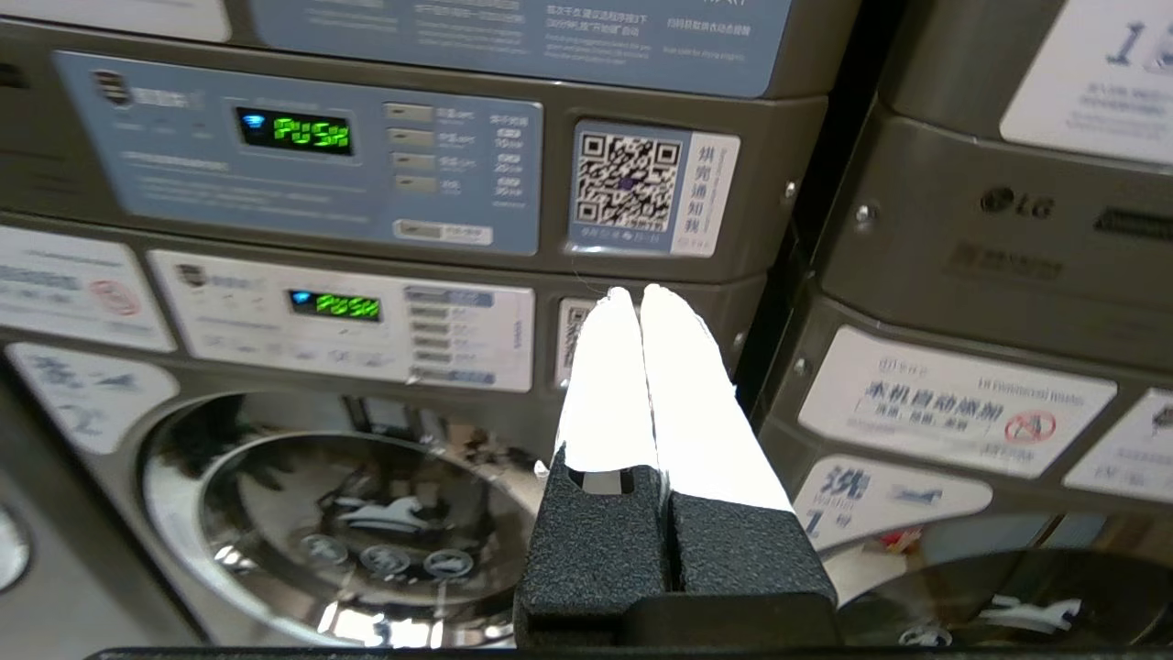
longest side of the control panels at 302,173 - 292 millimeters.
